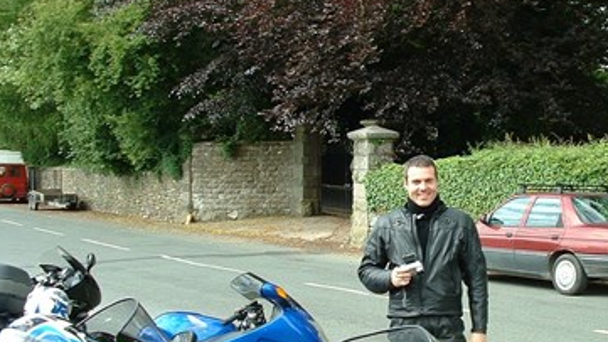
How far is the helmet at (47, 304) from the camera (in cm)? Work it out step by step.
Endpoints: (23, 305), (71, 305)
True span ≈ 23.5 cm
Apparent span = 71 − 23 = 48 px
Focal length ≈ 930 px
Depth = focal length × true span / apparent span = 930 × 23.5 / 48 = 455.3 cm
